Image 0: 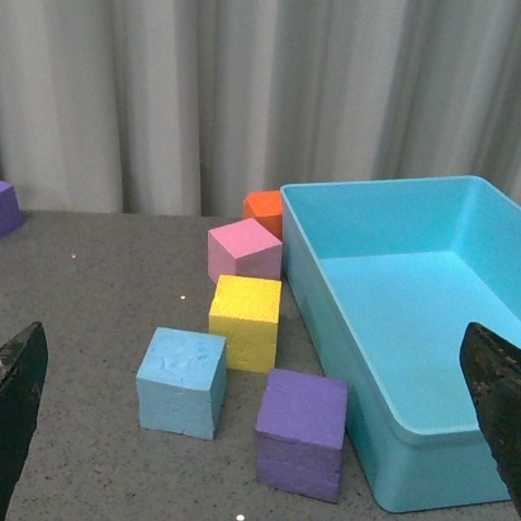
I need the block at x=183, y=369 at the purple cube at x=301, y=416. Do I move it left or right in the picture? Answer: right
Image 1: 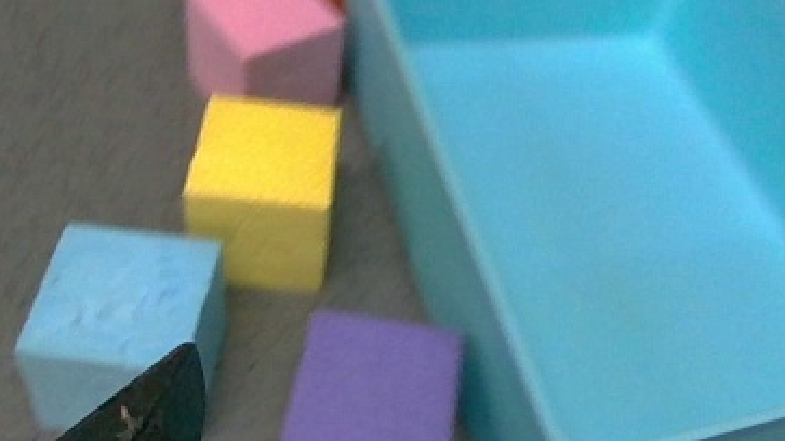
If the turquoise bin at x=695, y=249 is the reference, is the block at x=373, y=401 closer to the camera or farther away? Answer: closer
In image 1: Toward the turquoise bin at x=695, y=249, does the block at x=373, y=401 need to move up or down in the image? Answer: up
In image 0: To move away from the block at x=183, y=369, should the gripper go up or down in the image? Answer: up
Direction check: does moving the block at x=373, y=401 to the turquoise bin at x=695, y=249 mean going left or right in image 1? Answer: right
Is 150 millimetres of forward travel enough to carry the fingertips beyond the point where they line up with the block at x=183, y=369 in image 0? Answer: no
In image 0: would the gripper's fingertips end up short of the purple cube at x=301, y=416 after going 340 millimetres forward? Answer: no
